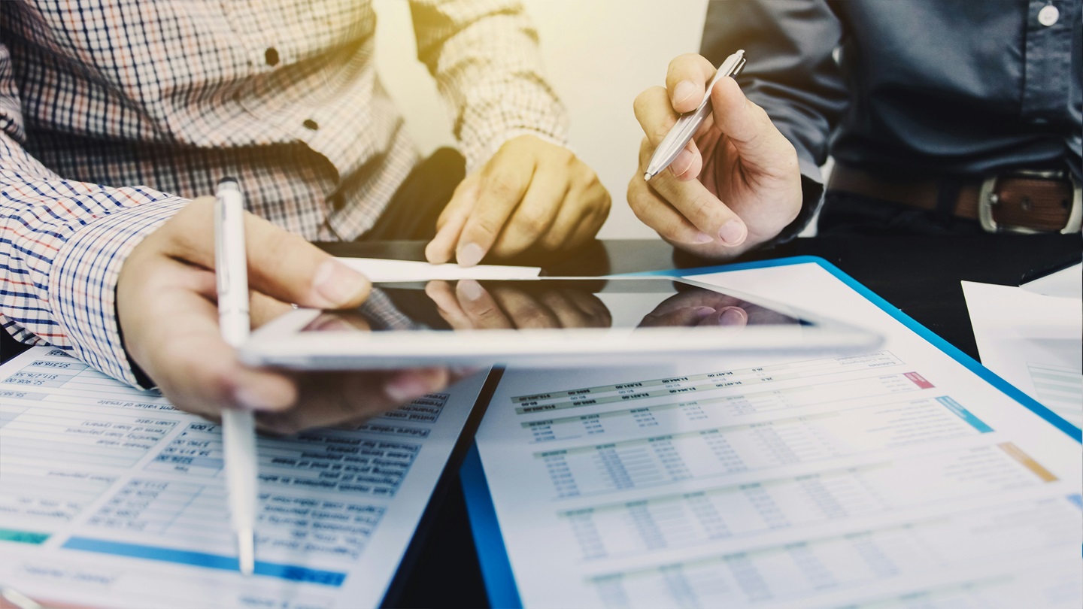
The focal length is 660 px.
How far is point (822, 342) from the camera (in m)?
0.206
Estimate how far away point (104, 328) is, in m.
0.305
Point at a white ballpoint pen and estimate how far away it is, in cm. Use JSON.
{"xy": [234, 337], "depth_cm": 24.8}
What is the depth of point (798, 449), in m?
0.273
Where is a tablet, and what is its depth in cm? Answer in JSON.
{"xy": [544, 324], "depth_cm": 23.7}
